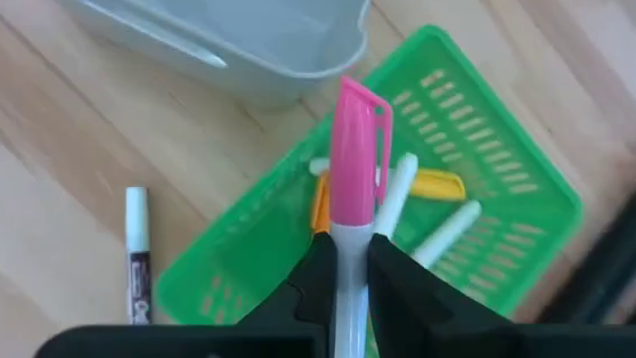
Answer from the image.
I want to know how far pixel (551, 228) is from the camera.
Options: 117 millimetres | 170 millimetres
170 millimetres
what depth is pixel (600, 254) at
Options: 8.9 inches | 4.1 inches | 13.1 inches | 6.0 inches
8.9 inches
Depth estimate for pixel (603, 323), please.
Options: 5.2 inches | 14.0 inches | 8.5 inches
8.5 inches
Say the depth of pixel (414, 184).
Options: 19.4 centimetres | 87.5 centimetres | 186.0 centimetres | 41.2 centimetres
19.4 centimetres
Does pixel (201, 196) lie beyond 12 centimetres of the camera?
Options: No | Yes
Yes
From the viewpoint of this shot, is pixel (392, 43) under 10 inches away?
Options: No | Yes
Yes
